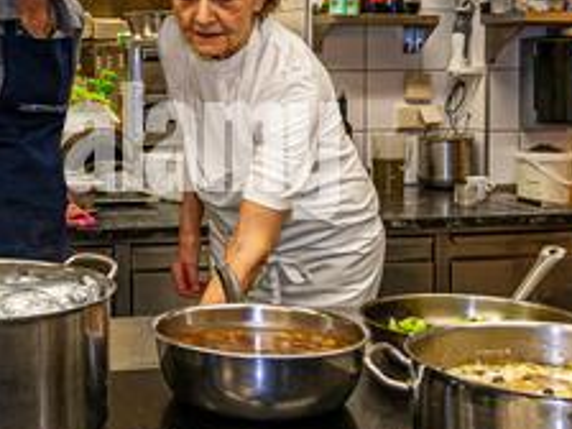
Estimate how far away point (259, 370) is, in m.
1.251
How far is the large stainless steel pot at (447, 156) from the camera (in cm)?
403.9
